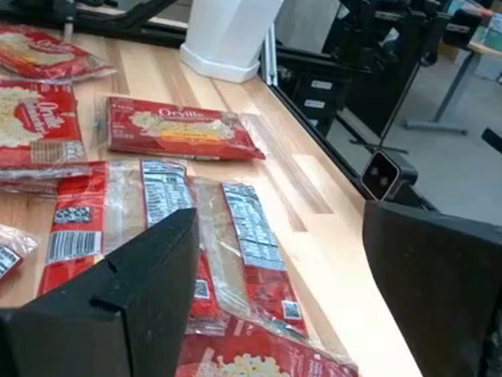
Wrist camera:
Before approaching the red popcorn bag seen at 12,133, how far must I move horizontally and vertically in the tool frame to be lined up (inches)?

Shift 7.8in to the left and 2.1in down.

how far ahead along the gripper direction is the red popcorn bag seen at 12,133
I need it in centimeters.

About 23.9cm.

